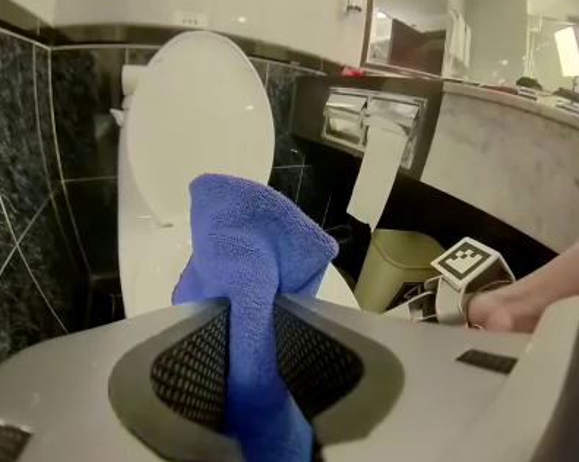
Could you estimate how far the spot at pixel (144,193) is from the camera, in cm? 40.6 cm
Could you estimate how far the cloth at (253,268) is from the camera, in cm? 10.0 cm
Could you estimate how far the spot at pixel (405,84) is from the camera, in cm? 43.5 cm
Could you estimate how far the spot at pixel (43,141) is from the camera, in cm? 32.3 cm
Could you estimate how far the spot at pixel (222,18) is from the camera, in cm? 46.3 cm
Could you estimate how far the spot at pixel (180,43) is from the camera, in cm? 33.1 cm
